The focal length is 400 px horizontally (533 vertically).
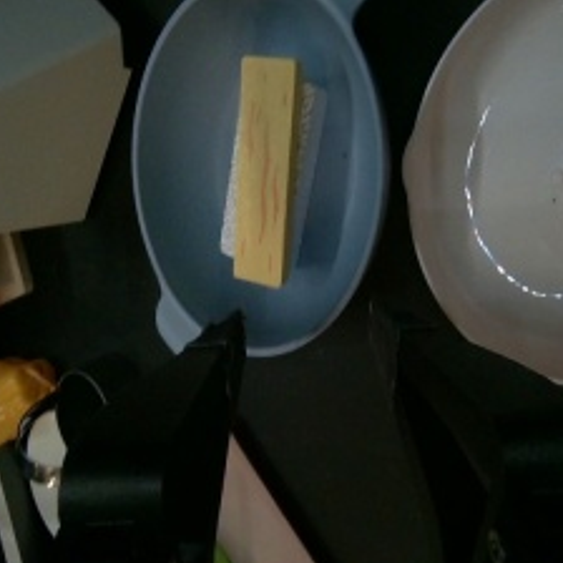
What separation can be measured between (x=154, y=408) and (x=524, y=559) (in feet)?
0.235

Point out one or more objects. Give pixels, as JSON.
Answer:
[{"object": "butter stick", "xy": [267, 164]}]

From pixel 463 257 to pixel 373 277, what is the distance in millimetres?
44

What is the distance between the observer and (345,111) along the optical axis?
18.8cm

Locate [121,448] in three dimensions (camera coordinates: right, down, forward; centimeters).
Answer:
(-2.9, 2.3, 7.3)

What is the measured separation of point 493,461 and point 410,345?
0.121 ft

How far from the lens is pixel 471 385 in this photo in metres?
0.084

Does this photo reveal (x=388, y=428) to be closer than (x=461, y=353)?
No

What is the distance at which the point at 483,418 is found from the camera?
0.247ft

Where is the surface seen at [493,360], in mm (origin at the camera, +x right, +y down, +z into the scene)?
(51, 14, 93)

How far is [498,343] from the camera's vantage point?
16.9cm

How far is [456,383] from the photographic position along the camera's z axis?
0.086 metres

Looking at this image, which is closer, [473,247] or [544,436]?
[544,436]

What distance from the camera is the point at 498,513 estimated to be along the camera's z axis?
7.2 centimetres

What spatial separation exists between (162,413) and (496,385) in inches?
2.78

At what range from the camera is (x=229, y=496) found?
25.8cm

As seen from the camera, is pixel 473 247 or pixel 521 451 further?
pixel 473 247

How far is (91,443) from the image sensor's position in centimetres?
7.4
